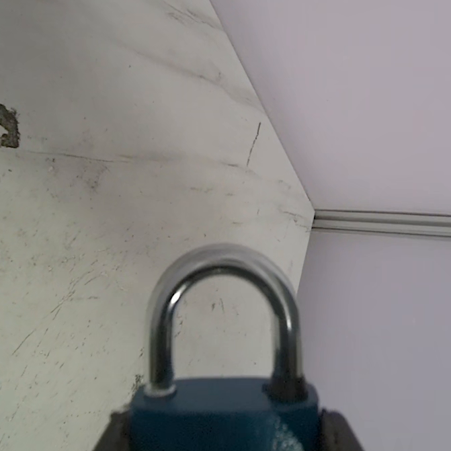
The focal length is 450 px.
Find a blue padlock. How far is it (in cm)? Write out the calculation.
Pixel: (220, 435)
Opposite edges: (129, 421), (318, 418)
Span in pixels = sqrt((318 - 129)^2 + (421 - 418)^2) = 189 px
Physical span ≈ 3.6 cm
Distance from the camera = focal length * physical span / span in pixels = 450 * 3.6 / 189 = 8.6 cm
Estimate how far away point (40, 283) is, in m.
0.334
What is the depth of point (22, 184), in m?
0.320
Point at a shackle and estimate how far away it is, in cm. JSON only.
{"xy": [220, 259], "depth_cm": 9.5}
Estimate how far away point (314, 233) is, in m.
0.904
